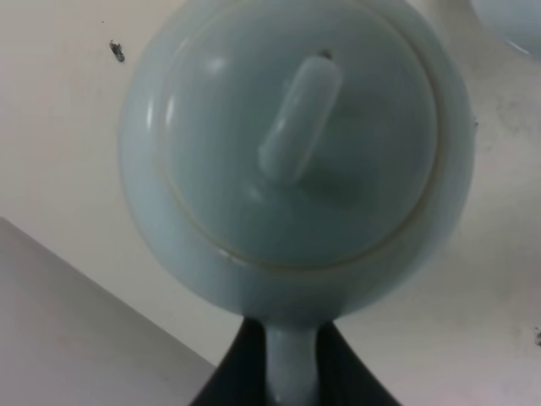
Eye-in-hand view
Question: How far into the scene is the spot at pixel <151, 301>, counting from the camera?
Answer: approximately 0.391 m

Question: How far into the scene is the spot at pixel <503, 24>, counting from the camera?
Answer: approximately 0.148 m

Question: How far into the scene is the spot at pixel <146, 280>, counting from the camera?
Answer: approximately 0.379 m

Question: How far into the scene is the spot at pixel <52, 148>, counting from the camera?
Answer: approximately 0.343 m

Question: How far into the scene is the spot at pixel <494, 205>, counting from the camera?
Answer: approximately 0.216 m

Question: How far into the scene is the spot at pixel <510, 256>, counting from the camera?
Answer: approximately 0.226 m

